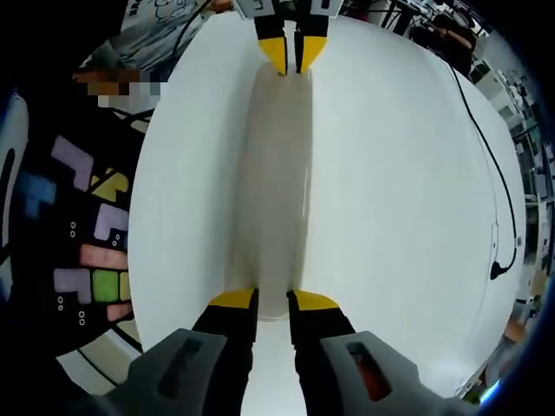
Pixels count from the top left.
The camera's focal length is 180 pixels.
I need to know if point [139, 213] is closer than 80 mm to the camera. no
is the case near [277, 191] closer than 300 mm to the camera yes
Which lies at a shorter distance from the camera: point [238, 99] or point [388, 269]? Tell me briefly. Point [388, 269] is nearer.
